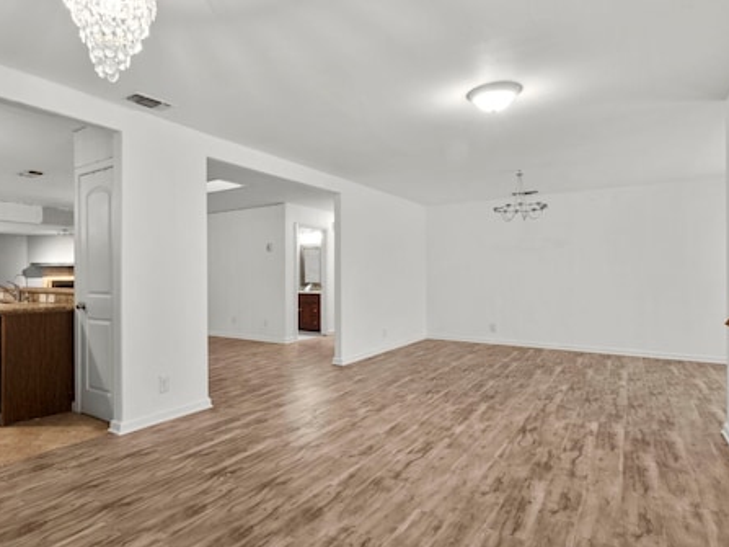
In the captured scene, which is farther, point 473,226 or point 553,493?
point 473,226

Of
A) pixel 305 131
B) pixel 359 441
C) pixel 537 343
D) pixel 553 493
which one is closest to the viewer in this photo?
pixel 553 493

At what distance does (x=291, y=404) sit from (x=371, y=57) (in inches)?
117

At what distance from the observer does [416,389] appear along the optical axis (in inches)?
197

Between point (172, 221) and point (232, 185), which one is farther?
point (232, 185)

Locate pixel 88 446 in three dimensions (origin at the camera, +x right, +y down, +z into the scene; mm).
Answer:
(-1926, 1208, 3035)

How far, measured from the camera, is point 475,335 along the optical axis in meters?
8.53

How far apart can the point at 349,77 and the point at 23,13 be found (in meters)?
1.87

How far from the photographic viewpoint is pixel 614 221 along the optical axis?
7507 mm

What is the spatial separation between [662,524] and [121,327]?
11.3 ft

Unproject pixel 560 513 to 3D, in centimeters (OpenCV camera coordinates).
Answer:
(96, 120, 251)

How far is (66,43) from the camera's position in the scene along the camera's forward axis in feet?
7.90

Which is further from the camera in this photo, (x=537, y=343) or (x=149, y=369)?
(x=537, y=343)

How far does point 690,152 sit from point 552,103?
8.71 feet

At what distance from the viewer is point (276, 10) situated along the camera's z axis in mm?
2241

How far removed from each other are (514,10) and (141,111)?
268 centimetres

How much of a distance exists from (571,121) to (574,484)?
2.93 meters

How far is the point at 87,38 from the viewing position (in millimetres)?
1560

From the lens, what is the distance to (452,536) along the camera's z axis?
7.28 feet

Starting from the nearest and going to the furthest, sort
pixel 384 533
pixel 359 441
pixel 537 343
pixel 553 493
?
pixel 384 533 < pixel 553 493 < pixel 359 441 < pixel 537 343

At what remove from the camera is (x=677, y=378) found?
19.4 ft

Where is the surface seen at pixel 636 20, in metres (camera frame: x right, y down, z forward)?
(1.38, -1.30, 2.61)

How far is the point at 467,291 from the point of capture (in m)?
8.60
